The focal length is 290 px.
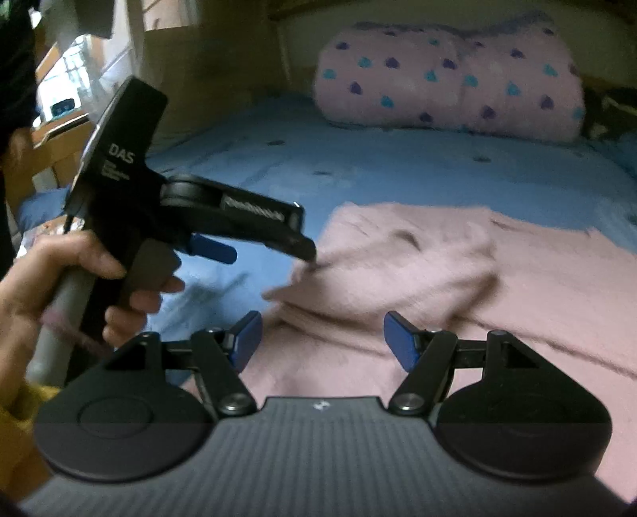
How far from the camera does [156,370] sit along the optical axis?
64 millimetres

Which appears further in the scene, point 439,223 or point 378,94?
point 378,94

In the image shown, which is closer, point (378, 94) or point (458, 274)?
point (458, 274)

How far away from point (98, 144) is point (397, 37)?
3.070ft

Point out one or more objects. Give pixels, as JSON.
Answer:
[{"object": "chest", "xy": [390, 262]}]

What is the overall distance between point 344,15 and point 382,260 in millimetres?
1487

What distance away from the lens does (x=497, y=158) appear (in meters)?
0.582

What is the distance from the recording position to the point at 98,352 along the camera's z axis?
0.136 metres

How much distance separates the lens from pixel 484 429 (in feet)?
0.139

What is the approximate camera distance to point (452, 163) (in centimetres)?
56.3

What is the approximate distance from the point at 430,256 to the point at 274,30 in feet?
5.447

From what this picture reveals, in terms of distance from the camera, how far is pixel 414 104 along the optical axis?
0.761m

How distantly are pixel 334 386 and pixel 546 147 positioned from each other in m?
0.844

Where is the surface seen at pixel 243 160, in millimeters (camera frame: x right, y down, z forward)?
(-210, -227, 750)

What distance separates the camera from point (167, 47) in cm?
83.1

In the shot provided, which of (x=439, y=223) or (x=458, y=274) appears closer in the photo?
(x=458, y=274)

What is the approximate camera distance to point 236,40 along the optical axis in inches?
44.07

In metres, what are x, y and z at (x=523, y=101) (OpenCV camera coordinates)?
(0.536, -0.383, 0.585)
